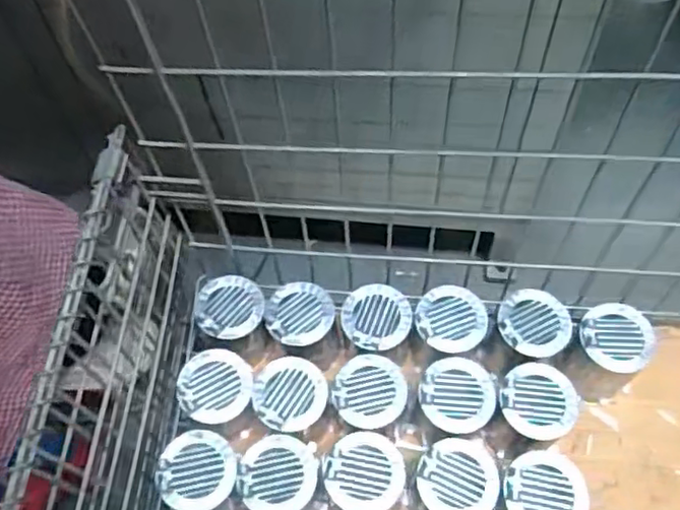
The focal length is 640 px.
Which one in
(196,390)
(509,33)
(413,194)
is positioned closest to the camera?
(509,33)

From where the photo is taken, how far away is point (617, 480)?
0.776 meters

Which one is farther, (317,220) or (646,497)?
(317,220)

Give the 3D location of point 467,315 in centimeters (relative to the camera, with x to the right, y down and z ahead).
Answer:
(15.5, 7.4, 78.3)

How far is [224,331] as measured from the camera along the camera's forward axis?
0.786 meters

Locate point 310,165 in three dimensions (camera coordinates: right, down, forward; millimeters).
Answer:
(-42, -127, 907)

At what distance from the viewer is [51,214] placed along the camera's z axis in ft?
2.046

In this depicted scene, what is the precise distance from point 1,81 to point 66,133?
0.095m

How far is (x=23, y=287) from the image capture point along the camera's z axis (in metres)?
0.571

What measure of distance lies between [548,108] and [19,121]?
26.26 inches

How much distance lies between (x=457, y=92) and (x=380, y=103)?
3.84 inches

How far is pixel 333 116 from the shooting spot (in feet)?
2.703

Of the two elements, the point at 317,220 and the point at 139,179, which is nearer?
the point at 139,179

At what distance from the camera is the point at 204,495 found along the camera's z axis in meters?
0.697

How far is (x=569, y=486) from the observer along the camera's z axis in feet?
2.243

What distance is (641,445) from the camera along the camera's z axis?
2.609 feet

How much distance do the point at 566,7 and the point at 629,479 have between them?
1.805 feet

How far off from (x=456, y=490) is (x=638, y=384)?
0.310 metres

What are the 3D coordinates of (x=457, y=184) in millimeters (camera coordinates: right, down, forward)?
(165, -99, 898)

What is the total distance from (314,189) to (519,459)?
18.48 inches

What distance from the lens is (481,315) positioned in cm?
78.6

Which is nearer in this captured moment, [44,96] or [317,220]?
[44,96]

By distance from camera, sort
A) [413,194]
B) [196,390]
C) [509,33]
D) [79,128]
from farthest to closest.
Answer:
[413,194]
[79,128]
[196,390]
[509,33]
